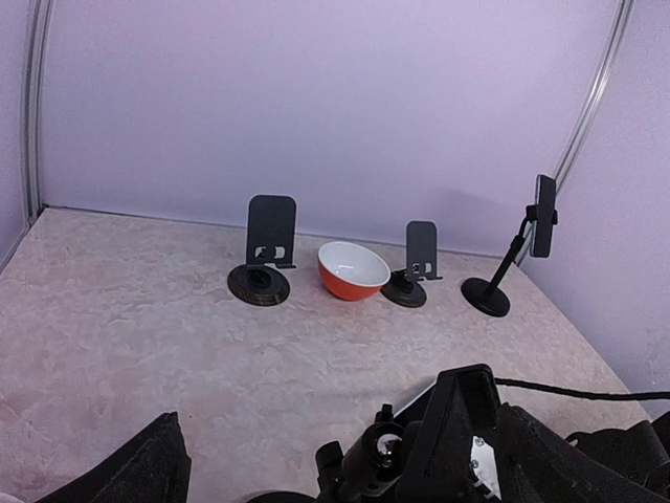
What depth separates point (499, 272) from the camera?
68.4 cm

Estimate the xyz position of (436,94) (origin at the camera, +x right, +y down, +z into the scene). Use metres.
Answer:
(0.195, -0.306, 0.660)

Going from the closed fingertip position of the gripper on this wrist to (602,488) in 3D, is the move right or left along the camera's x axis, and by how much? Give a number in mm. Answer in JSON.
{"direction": "right", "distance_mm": 50}

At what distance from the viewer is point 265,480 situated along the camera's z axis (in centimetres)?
29.4

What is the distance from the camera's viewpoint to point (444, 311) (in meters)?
0.633

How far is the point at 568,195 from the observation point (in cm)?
85.7

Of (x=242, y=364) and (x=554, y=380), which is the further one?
(x=554, y=380)

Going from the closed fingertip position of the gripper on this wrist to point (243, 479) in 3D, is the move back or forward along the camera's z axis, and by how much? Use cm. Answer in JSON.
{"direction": "forward", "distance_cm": 19.5}

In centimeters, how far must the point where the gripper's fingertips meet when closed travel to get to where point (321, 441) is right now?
29.6

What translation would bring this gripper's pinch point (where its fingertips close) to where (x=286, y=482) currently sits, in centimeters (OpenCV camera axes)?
(-4.8, 16.6, 20.5)

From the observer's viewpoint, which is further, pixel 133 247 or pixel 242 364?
pixel 133 247

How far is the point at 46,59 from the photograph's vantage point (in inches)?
16.22

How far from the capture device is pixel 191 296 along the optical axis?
47.5cm

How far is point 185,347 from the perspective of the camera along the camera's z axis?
0.400 metres

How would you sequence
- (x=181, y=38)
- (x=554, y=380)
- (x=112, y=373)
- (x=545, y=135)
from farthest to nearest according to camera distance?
(x=545, y=135), (x=554, y=380), (x=181, y=38), (x=112, y=373)

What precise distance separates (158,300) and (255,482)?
0.268 metres

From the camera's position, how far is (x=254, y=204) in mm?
473

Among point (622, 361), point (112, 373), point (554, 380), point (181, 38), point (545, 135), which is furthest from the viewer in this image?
point (545, 135)

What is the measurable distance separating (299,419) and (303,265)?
30.0 cm

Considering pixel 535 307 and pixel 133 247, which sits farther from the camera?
pixel 535 307

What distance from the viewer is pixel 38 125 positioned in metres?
0.455

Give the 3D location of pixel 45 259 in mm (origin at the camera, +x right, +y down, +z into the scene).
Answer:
(-423, 11, 423)

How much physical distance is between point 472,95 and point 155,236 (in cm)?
66.2

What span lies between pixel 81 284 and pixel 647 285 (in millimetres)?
1067

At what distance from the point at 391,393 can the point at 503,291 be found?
0.428 metres

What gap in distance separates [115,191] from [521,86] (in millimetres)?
860

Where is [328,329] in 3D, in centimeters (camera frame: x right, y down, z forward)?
(-1.1, 10.8, 50.8)
